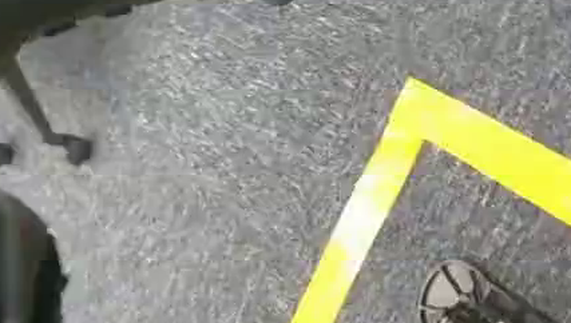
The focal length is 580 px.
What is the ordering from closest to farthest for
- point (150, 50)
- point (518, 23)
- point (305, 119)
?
point (518, 23) → point (305, 119) → point (150, 50)

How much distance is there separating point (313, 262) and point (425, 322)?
0.453 ft

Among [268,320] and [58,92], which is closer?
[268,320]

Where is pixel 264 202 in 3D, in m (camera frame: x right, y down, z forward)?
(-0.020, 0.043, 0.632)

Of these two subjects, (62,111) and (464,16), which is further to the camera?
(62,111)

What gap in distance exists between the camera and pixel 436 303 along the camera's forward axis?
47.5 cm

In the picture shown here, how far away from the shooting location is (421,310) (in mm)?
487

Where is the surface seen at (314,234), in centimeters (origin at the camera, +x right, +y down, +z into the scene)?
(3.1, 7.2, 58.2)

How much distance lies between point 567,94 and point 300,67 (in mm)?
276

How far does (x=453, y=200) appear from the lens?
0.478 m

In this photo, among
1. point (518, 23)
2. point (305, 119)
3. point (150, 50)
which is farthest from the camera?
point (150, 50)

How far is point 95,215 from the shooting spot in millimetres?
853

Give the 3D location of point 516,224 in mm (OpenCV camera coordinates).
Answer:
(182, 51, 439)

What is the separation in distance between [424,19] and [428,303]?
247 millimetres

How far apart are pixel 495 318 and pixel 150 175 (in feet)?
1.594

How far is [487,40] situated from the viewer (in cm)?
45.7

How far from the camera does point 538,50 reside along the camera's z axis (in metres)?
0.427

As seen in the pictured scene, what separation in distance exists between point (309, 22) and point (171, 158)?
0.850 feet

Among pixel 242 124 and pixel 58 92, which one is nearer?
pixel 242 124

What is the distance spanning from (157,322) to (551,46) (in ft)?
1.865

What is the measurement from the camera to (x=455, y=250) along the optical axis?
476 millimetres

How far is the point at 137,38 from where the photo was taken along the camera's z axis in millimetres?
800

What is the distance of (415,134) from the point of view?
1.658 feet
